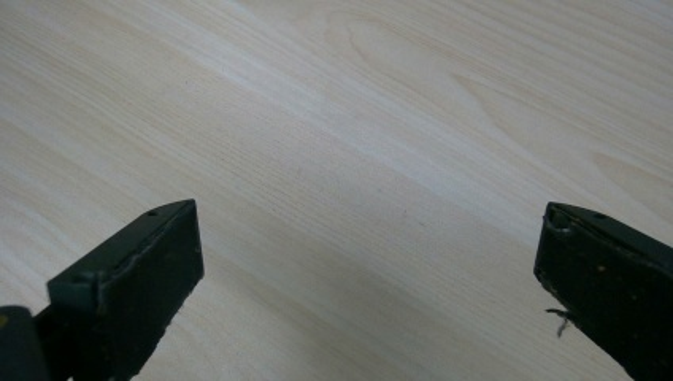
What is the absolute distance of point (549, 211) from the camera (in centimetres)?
8.3

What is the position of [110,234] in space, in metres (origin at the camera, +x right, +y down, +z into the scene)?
(-0.109, 0.021, 0.165)

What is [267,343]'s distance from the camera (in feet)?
0.504

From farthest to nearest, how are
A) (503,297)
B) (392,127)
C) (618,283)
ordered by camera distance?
(392,127), (503,297), (618,283)

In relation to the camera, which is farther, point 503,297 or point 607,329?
point 503,297

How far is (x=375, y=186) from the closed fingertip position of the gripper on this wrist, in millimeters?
66

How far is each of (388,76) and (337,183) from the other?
7.0cm

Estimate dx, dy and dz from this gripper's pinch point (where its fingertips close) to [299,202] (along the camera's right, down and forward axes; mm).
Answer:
(-27, 0, 60)

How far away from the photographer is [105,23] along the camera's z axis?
0.200 meters

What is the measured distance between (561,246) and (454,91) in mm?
135

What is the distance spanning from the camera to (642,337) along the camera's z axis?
63mm

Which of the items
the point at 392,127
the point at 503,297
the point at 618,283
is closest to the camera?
the point at 618,283

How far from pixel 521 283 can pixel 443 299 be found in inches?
1.56

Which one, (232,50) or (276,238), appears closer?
(276,238)

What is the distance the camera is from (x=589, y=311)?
0.074 meters

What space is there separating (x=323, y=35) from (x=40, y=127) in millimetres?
160

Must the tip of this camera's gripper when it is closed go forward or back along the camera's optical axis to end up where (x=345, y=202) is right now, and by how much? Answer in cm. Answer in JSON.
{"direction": "forward", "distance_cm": 6.1}

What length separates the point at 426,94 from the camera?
193 millimetres

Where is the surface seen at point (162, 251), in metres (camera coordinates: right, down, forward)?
(-0.037, 0.013, 0.073)

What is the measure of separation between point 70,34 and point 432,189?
22.2cm

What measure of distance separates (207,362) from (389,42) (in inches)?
7.57

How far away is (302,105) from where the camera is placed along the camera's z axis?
0.188 metres

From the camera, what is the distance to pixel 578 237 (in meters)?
0.075

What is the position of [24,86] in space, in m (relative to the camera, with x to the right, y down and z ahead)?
(-0.170, -0.056, 0.187)

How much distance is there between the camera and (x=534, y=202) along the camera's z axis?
178mm

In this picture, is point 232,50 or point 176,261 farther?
point 232,50

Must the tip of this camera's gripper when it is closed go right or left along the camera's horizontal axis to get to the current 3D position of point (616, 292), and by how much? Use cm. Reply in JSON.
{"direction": "right", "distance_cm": 4.6}
